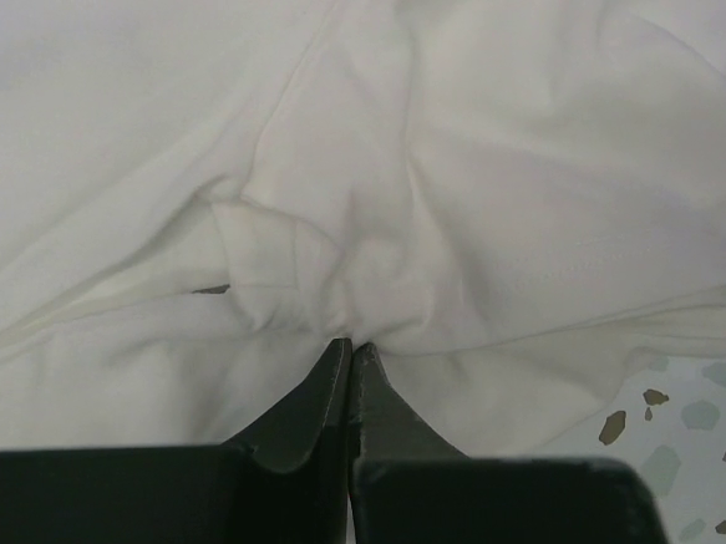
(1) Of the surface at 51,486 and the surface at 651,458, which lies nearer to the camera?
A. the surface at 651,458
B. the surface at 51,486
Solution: B.
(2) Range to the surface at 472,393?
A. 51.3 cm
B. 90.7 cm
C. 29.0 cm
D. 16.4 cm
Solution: D.
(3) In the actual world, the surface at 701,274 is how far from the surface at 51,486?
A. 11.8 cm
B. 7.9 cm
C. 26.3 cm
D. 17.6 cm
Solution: D.
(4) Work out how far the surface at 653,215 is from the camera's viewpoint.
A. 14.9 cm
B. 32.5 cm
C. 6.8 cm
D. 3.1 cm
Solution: A.
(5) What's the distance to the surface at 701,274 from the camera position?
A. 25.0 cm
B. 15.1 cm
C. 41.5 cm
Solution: B.
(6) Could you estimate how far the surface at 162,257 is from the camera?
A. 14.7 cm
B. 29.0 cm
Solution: A.
